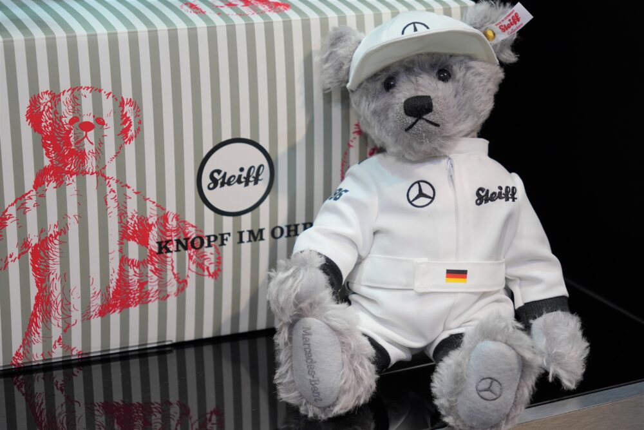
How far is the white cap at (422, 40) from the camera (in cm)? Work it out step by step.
Edge pixels: (346, 84), (496, 57)
Actual size ≈ 9.9 cm
Size in pixels = √((496 - 346)² + (84 - 57)²) = 152 px
Focal length ≈ 1340 px
Distance from the camera = focal length × actual size / size in pixels = 1340 × 9.9 / 152 = 87.3 cm
